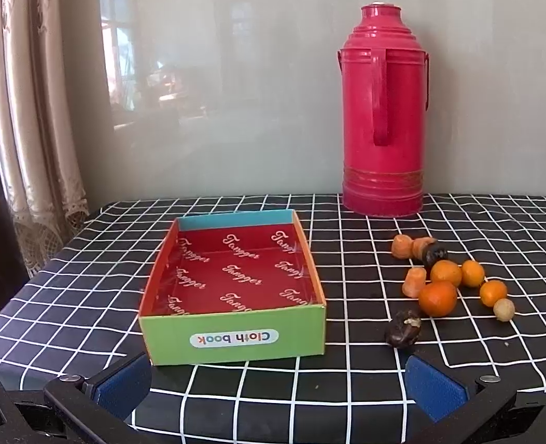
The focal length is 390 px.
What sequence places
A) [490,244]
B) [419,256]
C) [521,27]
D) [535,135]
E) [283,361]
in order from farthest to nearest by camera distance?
[535,135] > [521,27] > [490,244] > [419,256] > [283,361]

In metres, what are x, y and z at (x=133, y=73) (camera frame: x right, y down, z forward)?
(-0.291, -0.317, 0.736)

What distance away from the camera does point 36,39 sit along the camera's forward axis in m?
0.62

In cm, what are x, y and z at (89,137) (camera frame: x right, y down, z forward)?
(-41.2, -19.9, 79.3)

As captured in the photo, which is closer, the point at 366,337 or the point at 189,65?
the point at 366,337

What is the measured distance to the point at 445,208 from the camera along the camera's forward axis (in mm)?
662

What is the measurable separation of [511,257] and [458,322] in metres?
0.20

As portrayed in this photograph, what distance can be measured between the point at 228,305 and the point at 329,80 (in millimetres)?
488

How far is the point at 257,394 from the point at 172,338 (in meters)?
0.09

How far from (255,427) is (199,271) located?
10.08 inches

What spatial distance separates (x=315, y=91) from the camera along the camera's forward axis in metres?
0.71

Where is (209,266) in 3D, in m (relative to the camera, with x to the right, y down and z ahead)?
(-0.085, 0.058, 0.508)

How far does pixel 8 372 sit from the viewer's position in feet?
1.03

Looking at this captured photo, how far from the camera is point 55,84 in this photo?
0.67 m

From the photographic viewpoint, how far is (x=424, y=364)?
0.374 feet

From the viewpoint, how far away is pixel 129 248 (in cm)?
58.0

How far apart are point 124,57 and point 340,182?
526 mm

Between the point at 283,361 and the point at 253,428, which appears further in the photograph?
the point at 283,361

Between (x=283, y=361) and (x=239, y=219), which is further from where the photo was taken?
(x=239, y=219)

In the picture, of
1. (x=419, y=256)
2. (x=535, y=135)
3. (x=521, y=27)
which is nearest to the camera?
(x=419, y=256)

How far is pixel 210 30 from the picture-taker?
0.69 m

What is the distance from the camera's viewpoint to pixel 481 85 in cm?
66.3

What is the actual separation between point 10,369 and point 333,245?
1.480 feet
